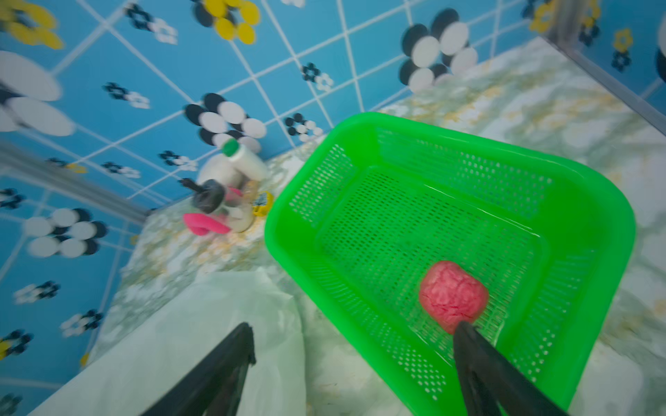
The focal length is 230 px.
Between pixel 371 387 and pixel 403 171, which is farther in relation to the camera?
pixel 403 171

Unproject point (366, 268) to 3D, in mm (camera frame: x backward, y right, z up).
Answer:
(-361, 34, -94)

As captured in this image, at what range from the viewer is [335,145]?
0.410m

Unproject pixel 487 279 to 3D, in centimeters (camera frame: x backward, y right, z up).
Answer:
(-29.4, 18.0, -9.0)

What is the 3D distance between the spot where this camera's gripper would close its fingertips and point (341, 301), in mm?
200

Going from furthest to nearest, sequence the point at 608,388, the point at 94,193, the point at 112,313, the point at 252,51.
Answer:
the point at 94,193 > the point at 112,313 > the point at 252,51 > the point at 608,388

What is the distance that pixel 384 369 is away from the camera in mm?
211

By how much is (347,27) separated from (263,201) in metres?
0.371

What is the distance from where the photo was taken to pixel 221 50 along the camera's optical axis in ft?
1.461

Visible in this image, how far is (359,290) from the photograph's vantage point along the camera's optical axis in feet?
1.141

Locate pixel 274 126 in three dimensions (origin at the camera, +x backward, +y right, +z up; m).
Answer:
(-0.579, -0.175, 0.179)

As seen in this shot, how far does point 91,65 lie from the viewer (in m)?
0.441

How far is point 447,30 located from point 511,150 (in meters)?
0.335

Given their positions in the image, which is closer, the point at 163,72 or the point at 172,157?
the point at 163,72

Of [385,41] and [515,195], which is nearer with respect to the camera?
[515,195]

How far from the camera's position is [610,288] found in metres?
0.178

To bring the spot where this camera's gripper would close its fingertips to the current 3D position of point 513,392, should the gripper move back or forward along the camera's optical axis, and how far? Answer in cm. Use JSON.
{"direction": "back", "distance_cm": 3.2}

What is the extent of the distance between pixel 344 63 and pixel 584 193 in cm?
44.2

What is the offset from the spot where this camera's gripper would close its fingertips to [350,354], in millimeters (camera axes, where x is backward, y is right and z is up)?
(-218, 7, -139)

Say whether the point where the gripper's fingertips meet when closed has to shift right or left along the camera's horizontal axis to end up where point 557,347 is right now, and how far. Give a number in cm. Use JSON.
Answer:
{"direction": "right", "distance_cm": 16.1}

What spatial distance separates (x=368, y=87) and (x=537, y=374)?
0.518 m

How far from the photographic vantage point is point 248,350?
9.3cm

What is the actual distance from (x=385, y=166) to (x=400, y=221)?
115 millimetres

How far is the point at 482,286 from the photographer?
0.248 meters

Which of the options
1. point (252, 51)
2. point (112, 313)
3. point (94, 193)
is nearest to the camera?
point (252, 51)

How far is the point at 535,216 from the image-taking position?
28.3 cm

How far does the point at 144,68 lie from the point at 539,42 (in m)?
0.780
